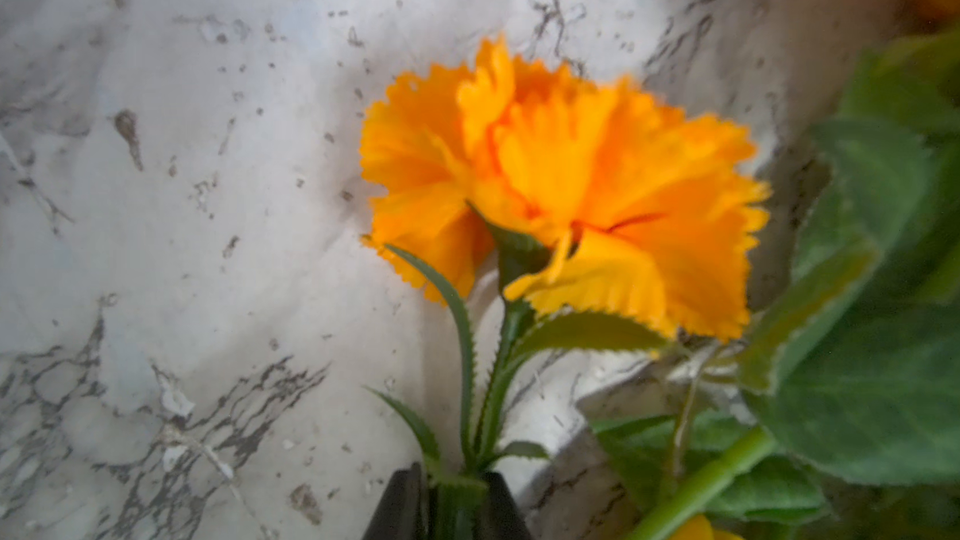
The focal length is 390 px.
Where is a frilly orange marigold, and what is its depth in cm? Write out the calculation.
Location: (579, 164)
Edges: (362, 138), (753, 232)
Span in the image = √((753 - 362)² + (232 - 138)²) = 402 px
True span ≈ 7.0 cm
Distance = focal length · true span / span in the image = 390 · 7.0 / 402 = 6.8 cm
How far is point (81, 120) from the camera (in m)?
0.096
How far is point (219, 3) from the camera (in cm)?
9.5
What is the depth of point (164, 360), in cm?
9.7
